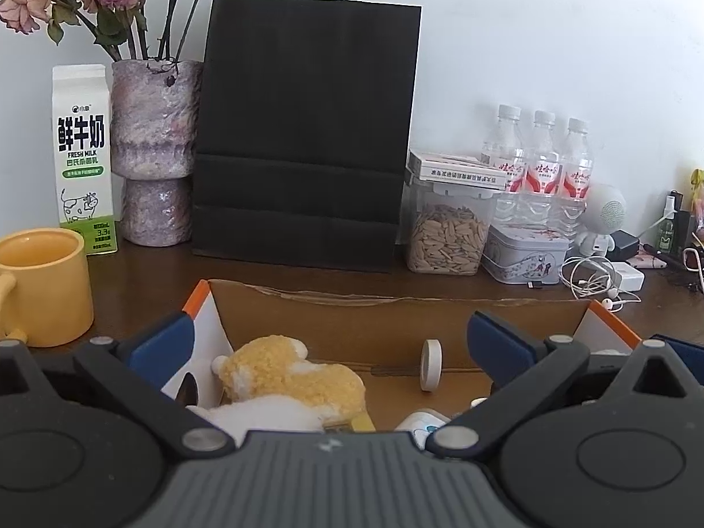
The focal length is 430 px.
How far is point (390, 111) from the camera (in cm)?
48.7
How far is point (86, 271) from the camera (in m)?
0.332
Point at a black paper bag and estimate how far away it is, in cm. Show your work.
Position in the image: (306, 95)
Edges: (202, 87), (410, 109)
Size in the image = √((410 − 202)² + (109 − 87)²) = 209 px
Real size ≈ 24.7 cm
Depth = focal length × real size ÷ size in the image = 430 × 24.7 ÷ 209 = 50.8 cm
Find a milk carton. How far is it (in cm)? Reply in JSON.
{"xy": [80, 88], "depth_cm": 42.9}
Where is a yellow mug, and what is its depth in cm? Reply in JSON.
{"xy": [35, 300], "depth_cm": 27.7}
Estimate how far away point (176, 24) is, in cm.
53.8
